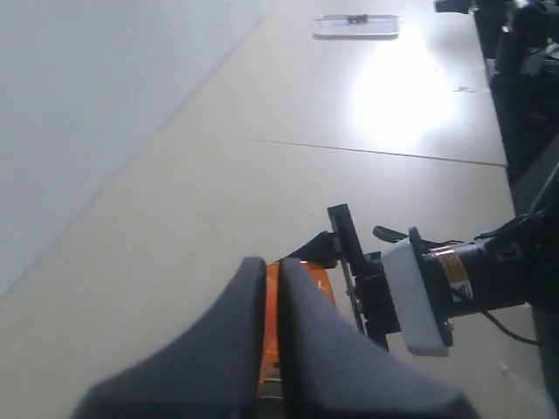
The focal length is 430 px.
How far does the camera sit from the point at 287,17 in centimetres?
145.6

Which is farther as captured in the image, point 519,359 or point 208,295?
point 208,295

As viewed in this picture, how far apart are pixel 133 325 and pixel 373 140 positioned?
1.784ft

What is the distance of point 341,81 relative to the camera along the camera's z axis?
3.472 ft

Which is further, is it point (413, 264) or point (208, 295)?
point (208, 295)

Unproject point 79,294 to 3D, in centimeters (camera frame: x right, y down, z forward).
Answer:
(-28.8, 15.1, 62.9)

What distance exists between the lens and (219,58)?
108.6cm

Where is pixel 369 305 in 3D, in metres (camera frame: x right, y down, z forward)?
(0.075, 0.094, 0.351)

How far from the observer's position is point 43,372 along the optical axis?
544mm

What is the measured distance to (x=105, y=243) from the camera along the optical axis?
0.70 meters

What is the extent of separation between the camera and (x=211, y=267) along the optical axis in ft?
2.09

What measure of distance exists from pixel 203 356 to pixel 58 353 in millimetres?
594

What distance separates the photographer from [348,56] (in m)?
1.17

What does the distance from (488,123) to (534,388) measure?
1.768 ft

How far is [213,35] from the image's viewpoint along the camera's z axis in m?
1.03

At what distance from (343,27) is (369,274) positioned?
44.89 inches

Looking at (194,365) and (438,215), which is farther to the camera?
(438,215)
